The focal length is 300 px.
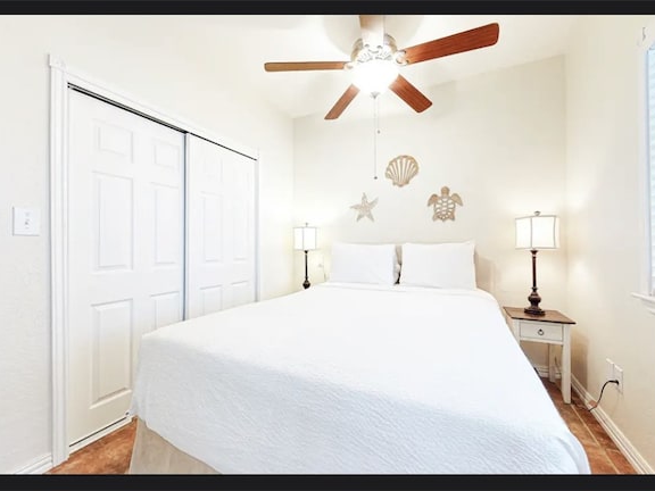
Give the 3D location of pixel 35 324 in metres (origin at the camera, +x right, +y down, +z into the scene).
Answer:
(-1.43, 0.39, 1.44)

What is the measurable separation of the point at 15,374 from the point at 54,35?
1.69 metres

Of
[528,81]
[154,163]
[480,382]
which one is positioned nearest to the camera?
[480,382]

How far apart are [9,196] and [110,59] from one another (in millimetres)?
1002

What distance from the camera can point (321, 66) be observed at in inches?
75.4

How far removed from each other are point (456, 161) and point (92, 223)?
2836 millimetres

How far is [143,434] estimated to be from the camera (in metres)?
1.29

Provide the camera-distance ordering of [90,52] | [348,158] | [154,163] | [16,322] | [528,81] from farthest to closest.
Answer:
[348,158]
[528,81]
[154,163]
[90,52]
[16,322]

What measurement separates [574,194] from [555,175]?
0.85 feet

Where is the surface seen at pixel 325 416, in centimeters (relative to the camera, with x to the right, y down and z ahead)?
(-1, 50, 86)

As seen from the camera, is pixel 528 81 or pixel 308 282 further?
pixel 308 282

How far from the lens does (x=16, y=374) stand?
1369 mm

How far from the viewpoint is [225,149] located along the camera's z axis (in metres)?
2.64

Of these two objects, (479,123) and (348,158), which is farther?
(348,158)

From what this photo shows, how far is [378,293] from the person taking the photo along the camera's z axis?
88.2 inches

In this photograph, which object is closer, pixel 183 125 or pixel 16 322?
pixel 16 322

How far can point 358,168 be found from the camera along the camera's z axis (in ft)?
10.5

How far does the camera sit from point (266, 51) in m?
2.30

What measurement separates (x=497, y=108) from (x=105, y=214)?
123 inches

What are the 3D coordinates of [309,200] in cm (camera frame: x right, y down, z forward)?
(-21, -52, 347)

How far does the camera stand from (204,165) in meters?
2.42

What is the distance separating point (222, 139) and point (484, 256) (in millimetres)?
2532

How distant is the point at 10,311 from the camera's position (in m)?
1.35
